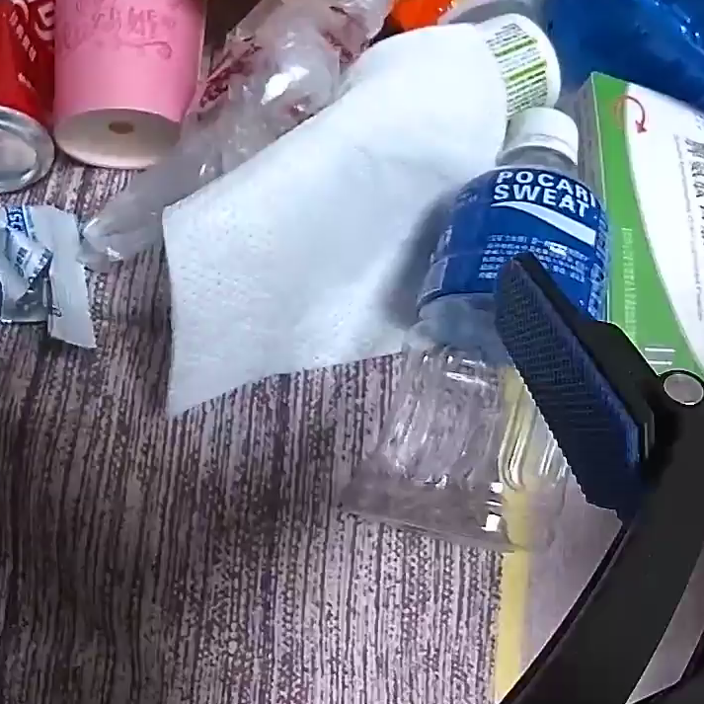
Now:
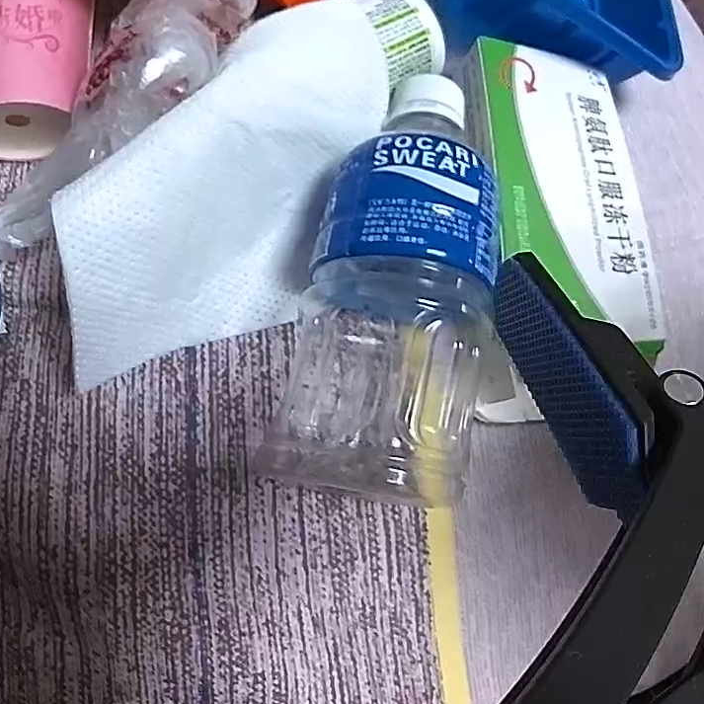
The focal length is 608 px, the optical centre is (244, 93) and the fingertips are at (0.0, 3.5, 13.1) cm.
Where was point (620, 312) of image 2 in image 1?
out of view
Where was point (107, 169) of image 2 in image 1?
[222, 187]
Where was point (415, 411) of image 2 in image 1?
[518, 455]
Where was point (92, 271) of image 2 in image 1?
[200, 292]
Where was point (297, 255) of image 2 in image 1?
[405, 287]
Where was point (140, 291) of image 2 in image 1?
[246, 316]
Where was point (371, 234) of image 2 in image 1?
[489, 271]
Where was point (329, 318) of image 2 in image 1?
[437, 355]
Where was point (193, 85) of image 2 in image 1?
[314, 105]
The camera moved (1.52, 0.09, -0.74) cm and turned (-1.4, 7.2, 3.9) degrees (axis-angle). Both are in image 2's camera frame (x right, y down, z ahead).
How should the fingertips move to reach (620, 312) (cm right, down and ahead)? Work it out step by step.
Same point in image 1: out of view, so can't triangulate
Estimated depth ≈ 18.4 cm
Right of the camera ≈ 14.0 cm
Down from the camera ≈ 8.2 cm
Offset = (right, down, depth) - fingertips = (14.0, 8.2, 18.4) - (0.0, 3.5, 13.1) = (14.0, 4.7, 5.3) cm
Between the fingers? no
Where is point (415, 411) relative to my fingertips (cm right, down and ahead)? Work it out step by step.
Same point in image 1: (518, 455)
Lens distortion: too large to triangulate
Estimated depth ≈ 15.0 cm
Right of the camera ≈ 4.8 cm
Down from the camera ≈ 9.0 cm
Offset = (right, down, depth) - fingertips = (4.8, 9.0, 15.0) - (0.0, 3.5, 13.1) = (4.8, 5.5, 1.9) cm
Between the fingers? no
